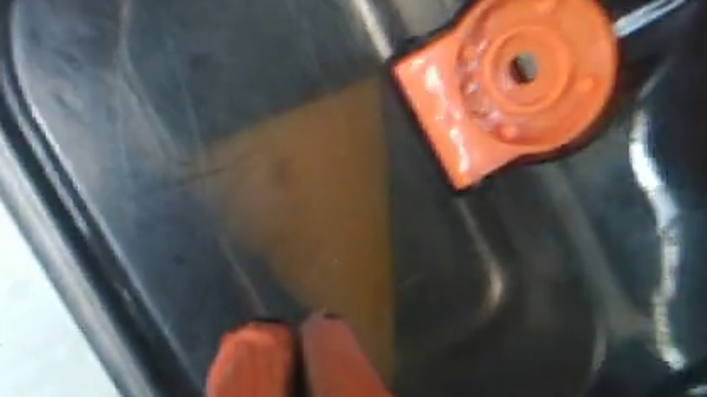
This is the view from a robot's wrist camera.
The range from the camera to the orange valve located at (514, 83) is 16.5 centimetres.
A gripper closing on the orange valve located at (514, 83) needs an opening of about 4.1 centimetres.
